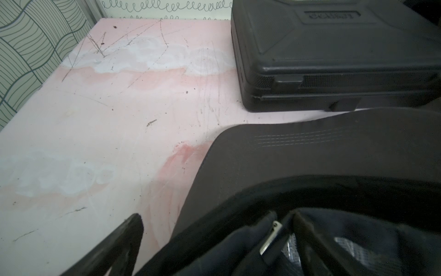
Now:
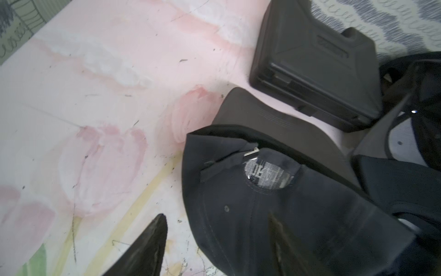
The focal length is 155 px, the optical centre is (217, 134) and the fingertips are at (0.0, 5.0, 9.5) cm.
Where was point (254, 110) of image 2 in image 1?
[266, 142]
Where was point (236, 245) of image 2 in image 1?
out of view
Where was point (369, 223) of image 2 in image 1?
out of view
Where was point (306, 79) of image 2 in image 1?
[323, 63]
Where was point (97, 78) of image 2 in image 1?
[35, 204]
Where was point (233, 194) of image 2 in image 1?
out of view
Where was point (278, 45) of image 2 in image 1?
[260, 43]
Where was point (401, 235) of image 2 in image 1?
out of view
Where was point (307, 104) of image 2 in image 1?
[342, 96]
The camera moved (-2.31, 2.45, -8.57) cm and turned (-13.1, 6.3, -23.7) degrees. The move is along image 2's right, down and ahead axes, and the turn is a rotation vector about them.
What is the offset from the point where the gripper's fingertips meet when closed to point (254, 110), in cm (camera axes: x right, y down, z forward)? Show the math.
Match in image 1: (266, 142)
Lens distortion: small, but non-square pixels can throw off triangulation
Depth ≈ 24.9 cm
Right of the camera ≈ 6.0 cm
Down from the camera ≈ -3.6 cm
From the fingertips = (right, down, depth) − fingertips = (6.0, -3.6, 24.9) − (0.0, 5.0, 9.5) = (6.0, -8.6, 15.4) cm
Would the fingertips close on that exact spot? no
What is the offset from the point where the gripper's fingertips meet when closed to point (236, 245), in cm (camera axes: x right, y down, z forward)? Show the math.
Match in image 1: out of view, so can't triangulate
Depth ≈ 18.2 cm
Right of the camera ≈ 2.2 cm
Down from the camera ≈ 12.3 cm
From the fingertips = (right, down, depth) − fingertips = (2.2, 12.3, 18.2) − (0.0, 5.0, 9.5) = (2.2, 7.3, 8.7) cm
Would the fingertips close on that exact spot? no
